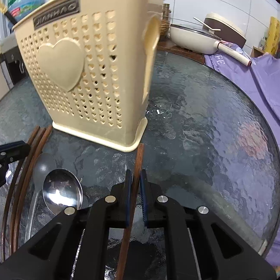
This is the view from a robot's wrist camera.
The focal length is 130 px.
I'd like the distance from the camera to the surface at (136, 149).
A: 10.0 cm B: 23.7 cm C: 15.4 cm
C
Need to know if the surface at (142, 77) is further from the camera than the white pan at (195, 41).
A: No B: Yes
A
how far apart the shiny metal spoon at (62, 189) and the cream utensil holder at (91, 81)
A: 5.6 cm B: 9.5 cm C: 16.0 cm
B
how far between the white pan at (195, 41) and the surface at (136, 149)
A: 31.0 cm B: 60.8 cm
B
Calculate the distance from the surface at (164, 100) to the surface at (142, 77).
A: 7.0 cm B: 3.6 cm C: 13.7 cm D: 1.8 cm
C
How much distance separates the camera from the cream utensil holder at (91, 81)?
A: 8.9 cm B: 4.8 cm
A
